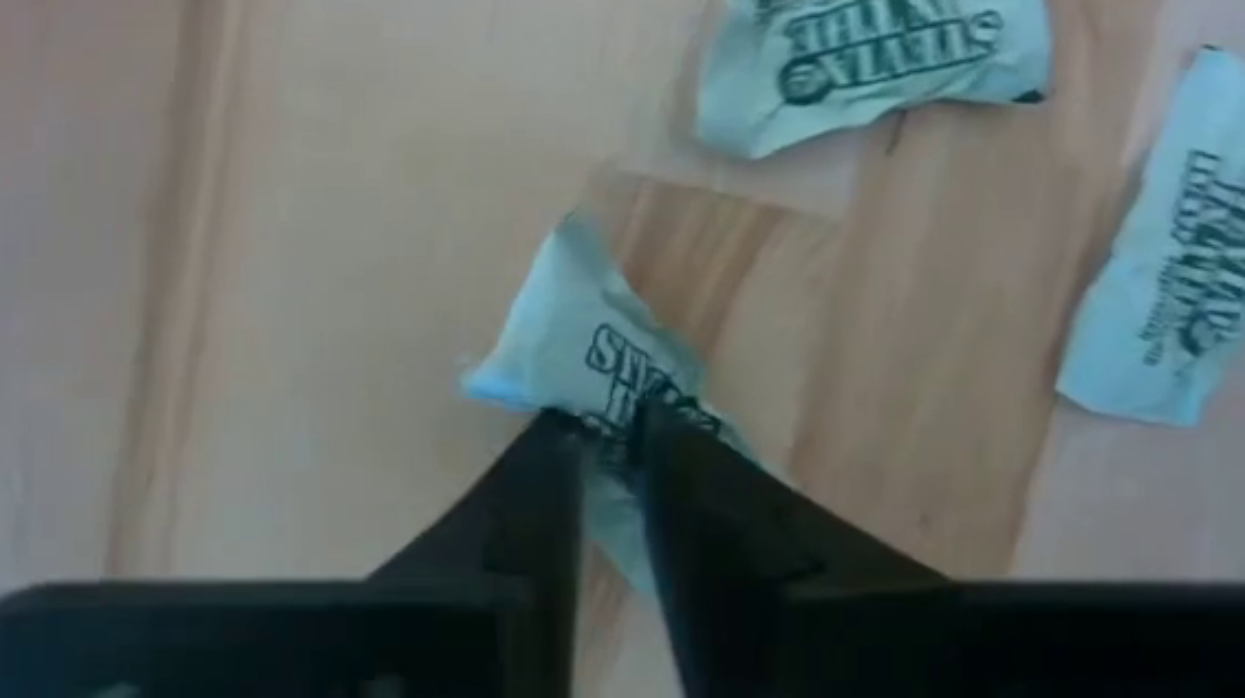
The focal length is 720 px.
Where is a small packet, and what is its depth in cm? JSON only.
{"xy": [840, 47], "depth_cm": 10.2}
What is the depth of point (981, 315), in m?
0.11
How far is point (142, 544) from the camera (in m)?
0.10
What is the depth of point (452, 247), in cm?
10.2
